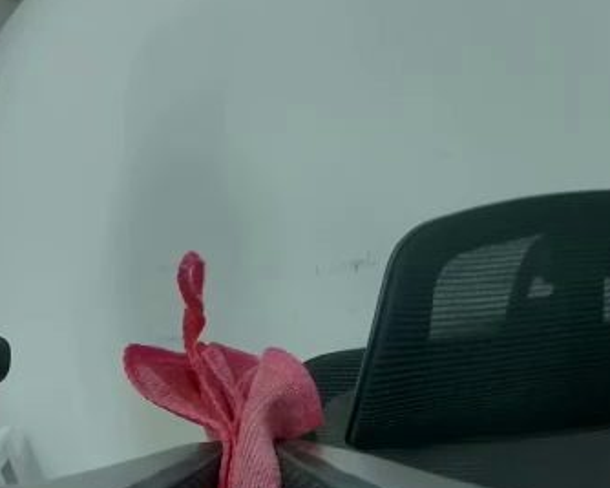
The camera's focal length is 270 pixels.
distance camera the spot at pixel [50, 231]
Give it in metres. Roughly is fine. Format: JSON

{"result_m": 0.45}

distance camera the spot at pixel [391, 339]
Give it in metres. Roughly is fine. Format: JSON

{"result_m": 0.15}

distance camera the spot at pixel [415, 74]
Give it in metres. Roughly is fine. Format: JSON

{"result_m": 0.31}

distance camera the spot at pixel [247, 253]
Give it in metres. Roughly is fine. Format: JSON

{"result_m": 0.34}

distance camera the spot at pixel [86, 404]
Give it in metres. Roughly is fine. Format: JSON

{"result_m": 0.38}

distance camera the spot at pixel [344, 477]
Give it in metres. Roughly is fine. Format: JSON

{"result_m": 0.06}

